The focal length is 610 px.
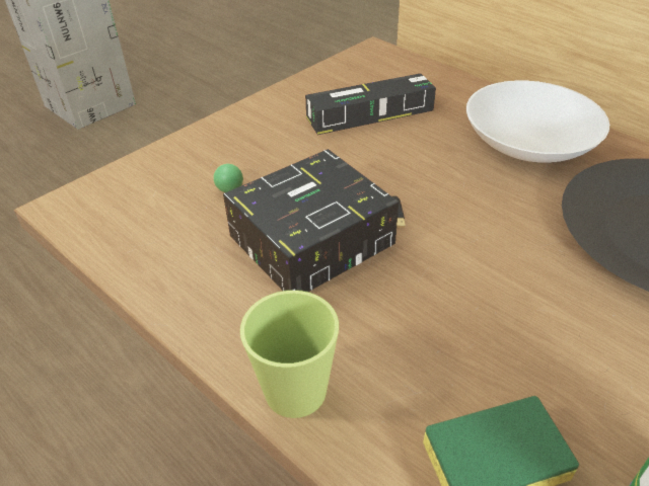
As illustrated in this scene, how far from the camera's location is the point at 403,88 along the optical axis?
83.8 cm

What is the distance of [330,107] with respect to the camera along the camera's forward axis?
2.634ft

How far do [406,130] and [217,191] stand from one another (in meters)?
0.274

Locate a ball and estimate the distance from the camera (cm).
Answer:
(227, 177), 70.8 cm

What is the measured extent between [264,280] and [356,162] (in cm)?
23.1

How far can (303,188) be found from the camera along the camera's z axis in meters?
0.638

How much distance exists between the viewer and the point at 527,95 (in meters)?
0.843

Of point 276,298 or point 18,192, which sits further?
point 18,192

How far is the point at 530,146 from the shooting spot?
78.9 centimetres

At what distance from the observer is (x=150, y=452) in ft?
3.748

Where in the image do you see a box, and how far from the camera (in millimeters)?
(369, 103), 819 millimeters

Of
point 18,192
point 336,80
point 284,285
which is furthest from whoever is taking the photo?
point 18,192

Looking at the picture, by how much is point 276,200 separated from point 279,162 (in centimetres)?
16.5

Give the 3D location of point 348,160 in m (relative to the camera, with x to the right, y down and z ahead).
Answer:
(0.031, -0.106, 0.779)

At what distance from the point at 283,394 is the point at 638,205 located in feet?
1.591

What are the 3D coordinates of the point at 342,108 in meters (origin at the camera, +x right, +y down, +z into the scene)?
(0.024, -0.179, 0.809)

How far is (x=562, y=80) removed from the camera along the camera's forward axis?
3.063 feet

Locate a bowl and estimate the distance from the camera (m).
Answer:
[536,120], 0.833 m

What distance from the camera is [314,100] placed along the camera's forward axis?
2.680 ft

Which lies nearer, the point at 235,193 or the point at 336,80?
the point at 235,193
